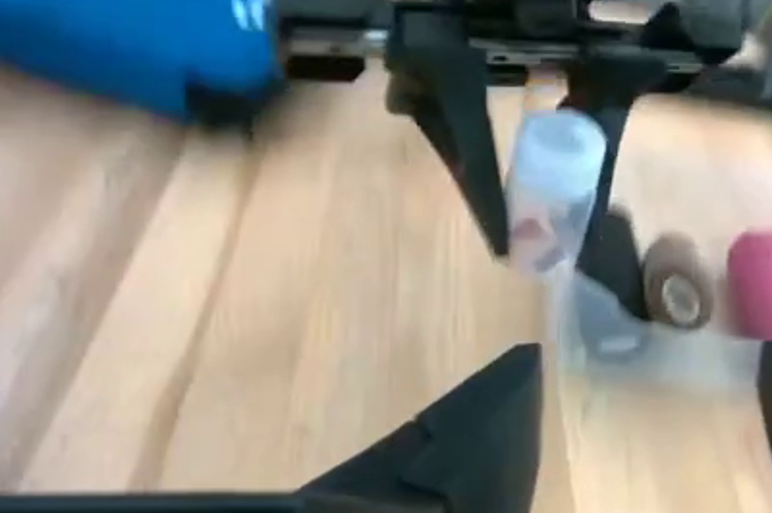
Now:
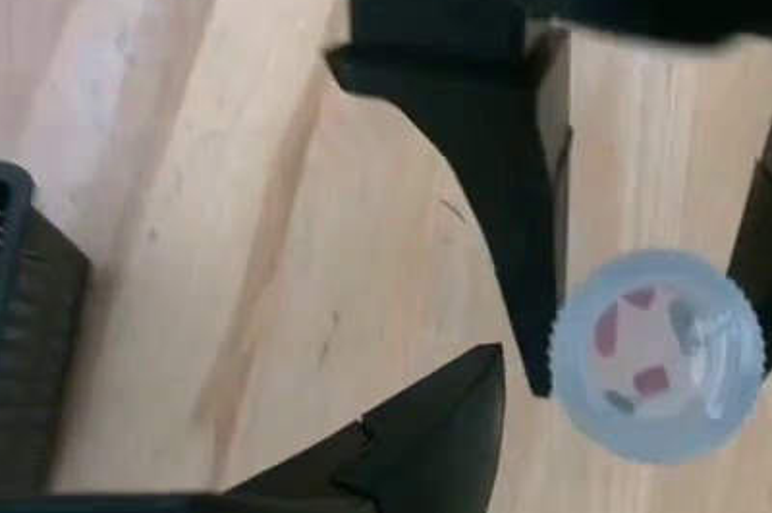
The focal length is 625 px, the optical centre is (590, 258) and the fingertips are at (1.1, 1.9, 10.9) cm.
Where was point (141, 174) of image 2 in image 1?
[29, 441]
